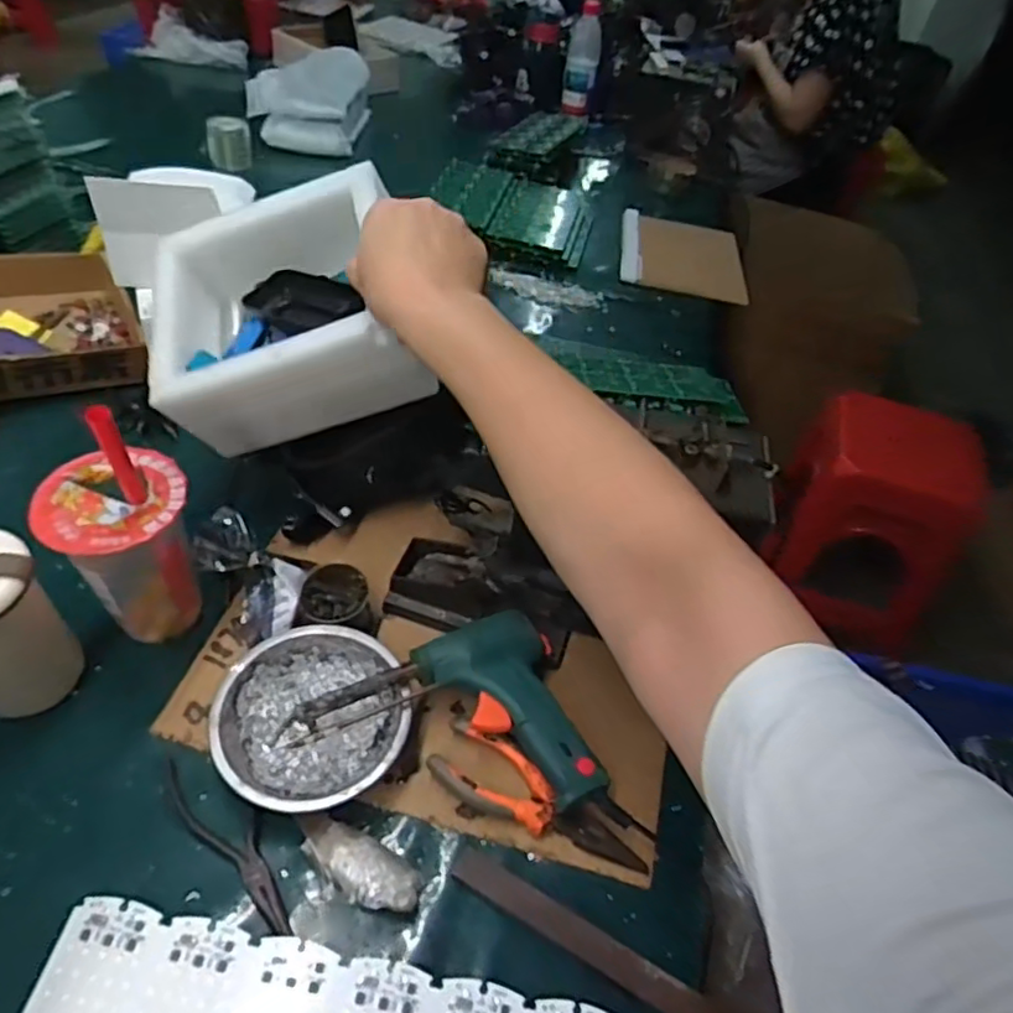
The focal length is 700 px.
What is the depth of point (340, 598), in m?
0.535
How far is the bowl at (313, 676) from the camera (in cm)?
49.2
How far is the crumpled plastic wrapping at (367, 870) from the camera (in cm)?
44.5
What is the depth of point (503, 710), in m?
0.472
